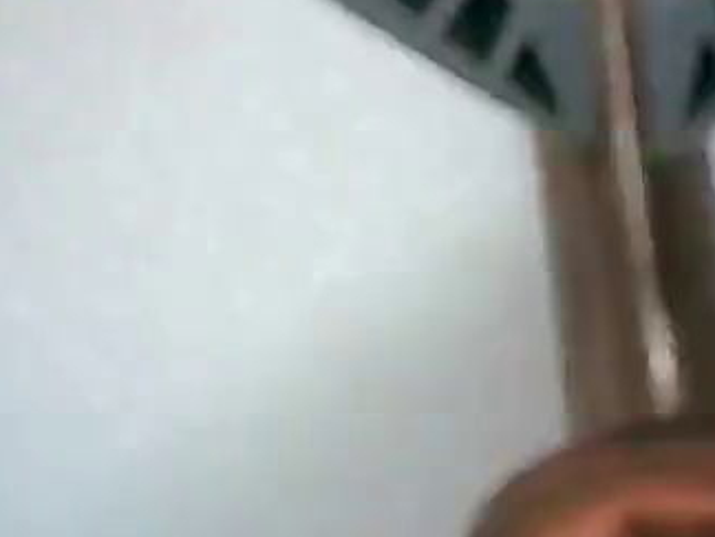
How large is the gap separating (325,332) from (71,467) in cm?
4.2

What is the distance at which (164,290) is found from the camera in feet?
0.411

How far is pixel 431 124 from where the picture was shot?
0.115 metres

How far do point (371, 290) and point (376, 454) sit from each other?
0.082ft

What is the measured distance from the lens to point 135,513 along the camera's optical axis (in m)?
0.141

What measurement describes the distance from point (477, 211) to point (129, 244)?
0.043 metres

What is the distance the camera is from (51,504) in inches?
5.55

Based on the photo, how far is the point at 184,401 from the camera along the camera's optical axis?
13.3 centimetres

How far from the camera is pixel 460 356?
0.129 meters

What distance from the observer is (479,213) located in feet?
0.394

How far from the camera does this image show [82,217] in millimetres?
121

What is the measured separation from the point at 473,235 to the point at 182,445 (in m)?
0.049

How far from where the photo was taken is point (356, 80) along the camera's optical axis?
0.113 metres

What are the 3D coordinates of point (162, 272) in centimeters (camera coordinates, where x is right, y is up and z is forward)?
(-2.4, -0.1, 12.4)

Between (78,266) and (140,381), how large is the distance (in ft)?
0.059

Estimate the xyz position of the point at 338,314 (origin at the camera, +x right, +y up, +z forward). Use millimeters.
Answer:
(-2, -6, 127)

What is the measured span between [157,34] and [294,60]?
0.050 feet

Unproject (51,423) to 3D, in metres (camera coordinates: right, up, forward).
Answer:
(-0.042, -0.021, 0.135)
